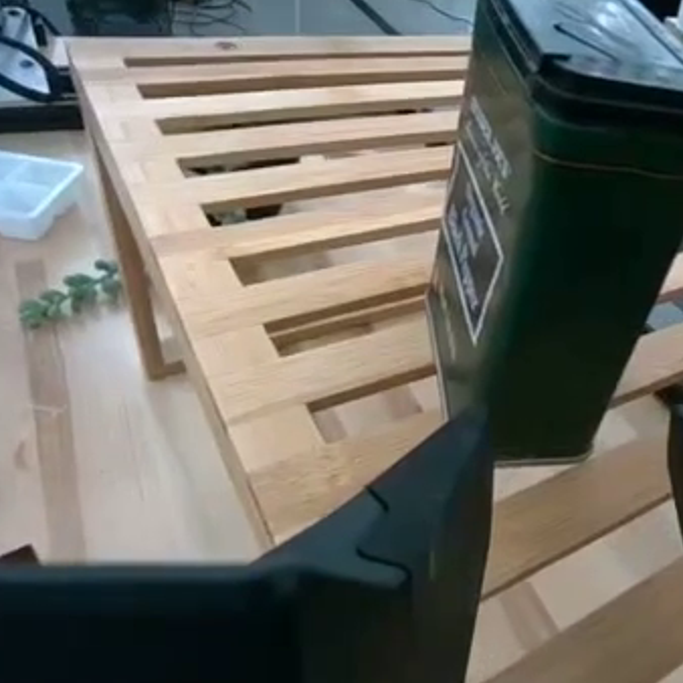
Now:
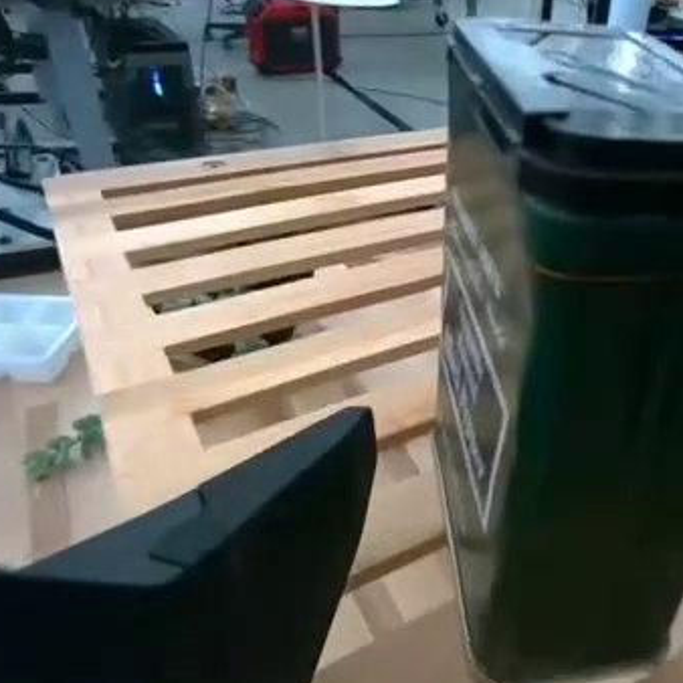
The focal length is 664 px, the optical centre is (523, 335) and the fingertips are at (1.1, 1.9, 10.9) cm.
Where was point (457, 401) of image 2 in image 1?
[457, 258]
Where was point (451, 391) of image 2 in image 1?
[452, 251]
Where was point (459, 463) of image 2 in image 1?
[454, 306]
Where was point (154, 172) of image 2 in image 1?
[170, 46]
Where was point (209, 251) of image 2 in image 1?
[228, 127]
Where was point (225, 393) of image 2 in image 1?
[256, 246]
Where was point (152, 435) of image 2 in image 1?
[201, 270]
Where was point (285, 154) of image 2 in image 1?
[292, 43]
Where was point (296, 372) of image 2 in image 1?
[308, 237]
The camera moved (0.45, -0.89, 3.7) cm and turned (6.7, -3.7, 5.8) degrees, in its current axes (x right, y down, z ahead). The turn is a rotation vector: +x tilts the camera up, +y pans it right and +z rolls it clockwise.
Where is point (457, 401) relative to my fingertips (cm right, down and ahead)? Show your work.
In image 1: (457, 258)
Lens distortion: small
Without the rotation = (457, 258) rotated by (-6.7, 3.7, -5.8) degrees = (497, 341)
Disparity in y = 341 - 401 = -60 px
Pixels from centre = 341 - 335 = 6 px
Depth = (focal length * move down - pixels from centre * move ahead) / disparity = (664 * (-0.89) - 6 * 3.7) / (-60) = (-590.96 - 22.2) / (-60) = -613.16 / (-60) = 10.2 cm
Right of the camera = (x - centre x) * depth / focal length = (457 - 523) * 10.2 / 664 = -1.0 cm
Down from the camera = (y - centre y) * depth / focal length = (401 - 335) * 10.2 / 664 = 1.0 cm
From the fingertips = (right, down, depth) - fingertips = (-1.0, 1.0, 10.2) - (1.1, 1.9, 10.9) = (-2.1, -0.9, -0.7) cm
Between the fingers? maybe
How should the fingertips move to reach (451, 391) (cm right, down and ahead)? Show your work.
In image 1: (452, 251)
Lens distortion: small
Without the rotation = (452, 251) rotated by (-6.7, 3.7, -5.8) degrees = (491, 335)
Disparity in y = 335 - 391 = -56 px
Pixels from centre = 335 - 335 = 0 px
Depth = (focal length * move down - pixels from centre * move ahead) / disparity = (664 * (-0.89) - 0 * 3.7) / (-56) = (-590.96 - 0) / (-56) = -590.96 / (-56) = 10.6 cm
Right of the camera = (x - centre x) * depth / focal length = (451 - 523) * 10.6 / 664 = -1.1 cm
Down from the camera = (y - centre y) * depth / focal length = (391 - 335) * 10.6 / 664 = 0.9 cm
From the fingertips = (right, down, depth) - fingertips = (-1.1, 0.9, 10.6) - (1.1, 1.9, 10.9) = (-2.2, -1.0, -0.3) cm
Between the fingers? maybe
